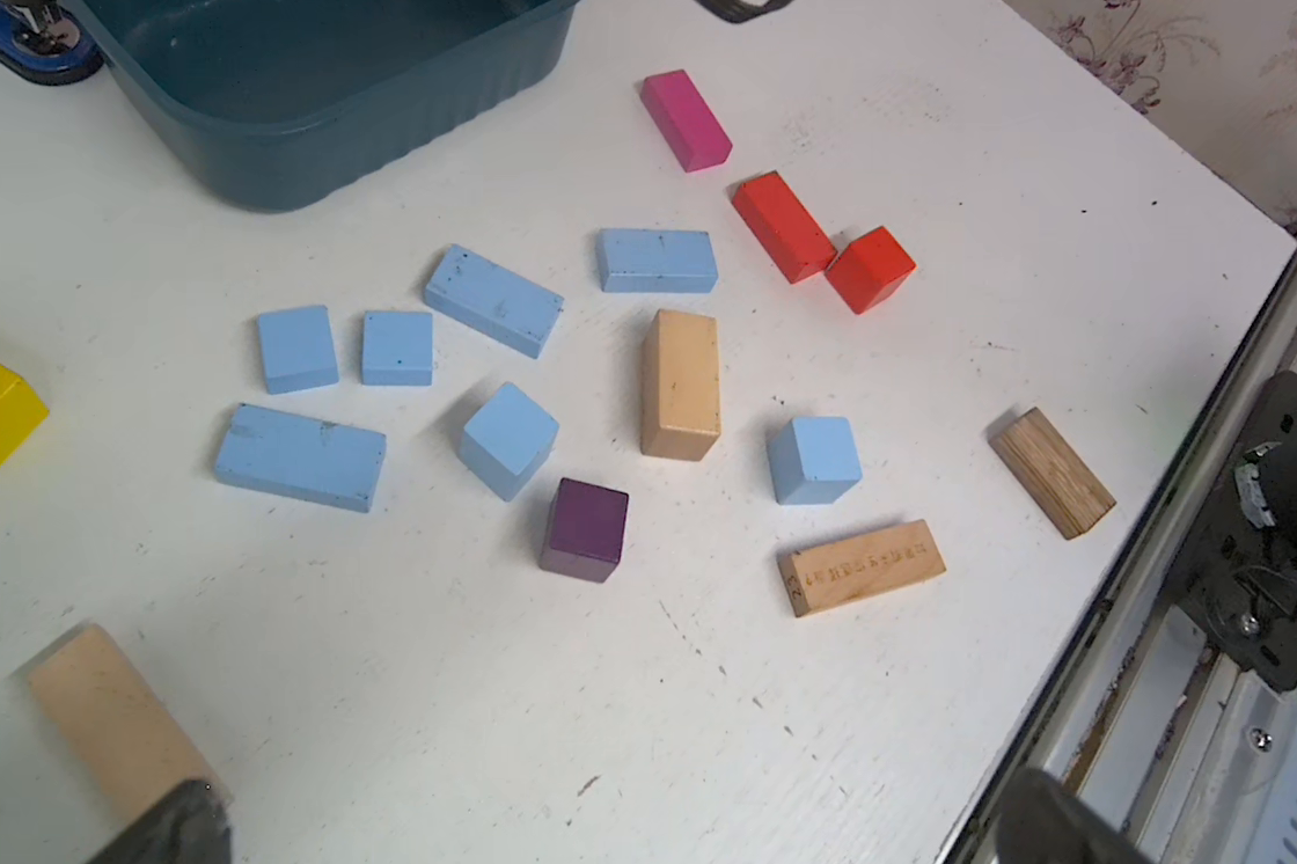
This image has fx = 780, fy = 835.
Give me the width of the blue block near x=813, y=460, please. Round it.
0.04 m.
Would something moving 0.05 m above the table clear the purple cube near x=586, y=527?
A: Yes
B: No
A
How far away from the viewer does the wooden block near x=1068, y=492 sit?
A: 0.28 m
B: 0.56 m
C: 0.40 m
C
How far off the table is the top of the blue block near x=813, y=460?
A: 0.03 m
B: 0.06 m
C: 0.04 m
A
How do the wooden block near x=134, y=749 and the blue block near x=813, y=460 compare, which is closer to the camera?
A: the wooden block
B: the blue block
A
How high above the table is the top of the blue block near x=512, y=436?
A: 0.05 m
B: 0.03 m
B
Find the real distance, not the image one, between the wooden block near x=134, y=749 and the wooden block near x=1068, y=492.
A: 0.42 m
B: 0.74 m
A
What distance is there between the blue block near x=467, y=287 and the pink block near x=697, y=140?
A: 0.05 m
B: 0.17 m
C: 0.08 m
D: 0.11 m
B
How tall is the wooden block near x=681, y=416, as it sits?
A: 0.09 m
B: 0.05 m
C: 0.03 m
C
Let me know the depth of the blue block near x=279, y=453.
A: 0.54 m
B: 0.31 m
B
